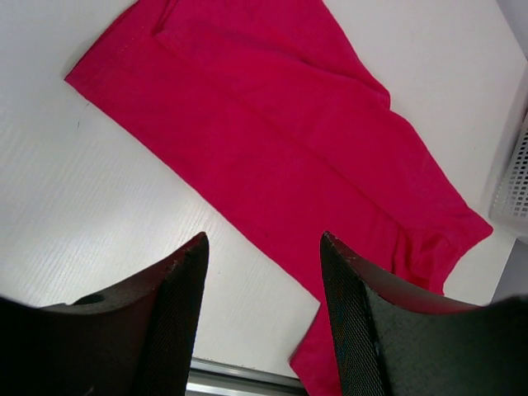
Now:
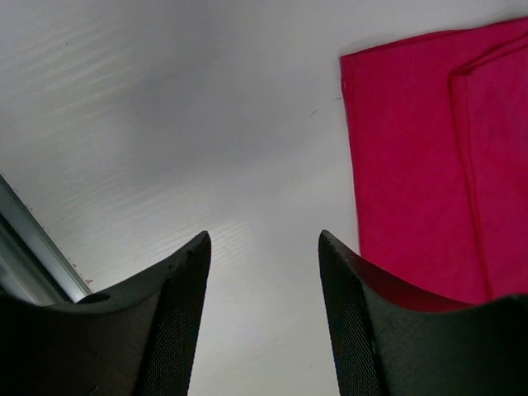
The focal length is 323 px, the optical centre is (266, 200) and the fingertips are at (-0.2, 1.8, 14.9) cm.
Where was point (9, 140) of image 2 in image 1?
out of view
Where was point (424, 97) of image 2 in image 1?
[147, 62]
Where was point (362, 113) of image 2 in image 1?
[112, 102]
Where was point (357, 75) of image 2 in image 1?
[86, 81]
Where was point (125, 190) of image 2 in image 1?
out of view
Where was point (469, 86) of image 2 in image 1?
[170, 36]
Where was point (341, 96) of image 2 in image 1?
[88, 102]
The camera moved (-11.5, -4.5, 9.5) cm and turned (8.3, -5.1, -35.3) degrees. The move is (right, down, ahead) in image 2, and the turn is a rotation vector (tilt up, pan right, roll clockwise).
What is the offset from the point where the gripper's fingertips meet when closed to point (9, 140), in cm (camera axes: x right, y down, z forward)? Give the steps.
Same point in image 1: out of view, so can't triangulate
Estimated depth: about 16.7 cm
Right of the camera: about -13.5 cm
Down from the camera: about -3.1 cm
Offset = (right, down, depth) - fingertips = (-13.5, -3.1, 16.7) - (-0.2, 1.8, 14.9) = (-13.3, -4.9, 1.8) cm
Between the fingers? no
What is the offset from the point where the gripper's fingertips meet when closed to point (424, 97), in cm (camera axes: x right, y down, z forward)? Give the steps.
Same point in image 1: (147, 62)
Lens distortion: small
Corrected for the turn = (147, 62) rotated by (-8.3, 5.1, 35.3) degrees = (263, 83)
Parallax in x = 263 - 424 = -161 px
Pixels from centre = 263 - 266 = -3 px
Depth = (focal length * move right - pixels from centre * move ahead) / parallax = (323 * (-11.5) - (-3) * 9.5) / (-161) = (-3714.5 - (-28.5)) / (-161) = -3686 / (-161) = 22.9 cm
Right of the camera = (x - centre x) * depth / focal length = (424 - 266) * 22.9 / 323 = 11.2 cm
Down from the camera = (y - centre y) * depth / focal length = (97 - 200) * 22.9 / 323 = -7.3 cm
Offset = (right, down, depth) - fingertips = (11.2, -7.3, 22.9) - (-0.2, 1.8, 14.9) = (11.4, -9.1, 8.0) cm
Between the fingers? no
